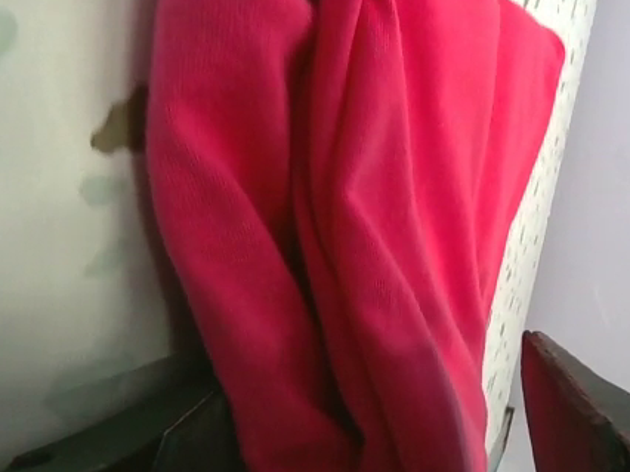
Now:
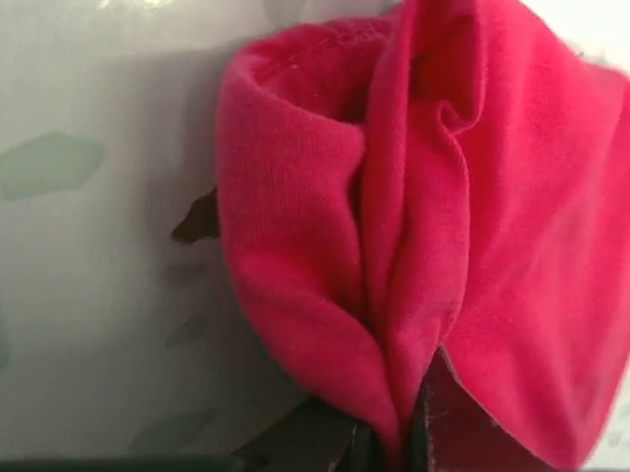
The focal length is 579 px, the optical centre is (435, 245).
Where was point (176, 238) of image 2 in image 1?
[95, 146]
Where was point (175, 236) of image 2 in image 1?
[94, 142]
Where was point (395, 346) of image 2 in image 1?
moved
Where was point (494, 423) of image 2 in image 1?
on the gripper
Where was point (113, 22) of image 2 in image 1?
out of view
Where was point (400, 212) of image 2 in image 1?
[337, 115]
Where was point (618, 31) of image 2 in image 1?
out of view
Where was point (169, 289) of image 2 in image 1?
[86, 206]
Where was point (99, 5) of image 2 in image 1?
out of view
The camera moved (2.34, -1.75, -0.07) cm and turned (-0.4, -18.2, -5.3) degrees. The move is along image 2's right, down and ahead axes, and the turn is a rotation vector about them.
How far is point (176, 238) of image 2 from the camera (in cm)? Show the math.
Same point in image 1: (95, 146)
Lens distortion: small
Without the rotation = (95, 146) rotated by (0.4, 18.2, 5.3) degrees = (318, 134)
Shift in x = 318 − 176 = 142 px
Pixels from centre = 318 − 435 = -117 px
Depth = (focal length × move right − pixels from centre × move ahead) / shift = (579 × 2.34 − (-117) × (-0.07)) / 142 = (1354.86 − 8.19) / 142 = 1346.67 / 142 = 9.5 cm
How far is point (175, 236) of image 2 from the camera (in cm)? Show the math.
Same point in image 1: (94, 142)
Lens distortion: small
Without the rotation = (94, 142) rotated by (0.4, 18.2, 5.3) degrees = (318, 130)
Shift in x = 318 − 175 = 143 px
Pixels from centre = 318 − 435 = -117 px
Depth = (focal length × move right − pixels from centre × move ahead) / shift = (579 × 2.34 − (-117) × (-0.07)) / 143 = (1354.86 − 8.19) / 143 = 1346.67 / 143 = 9.4 cm
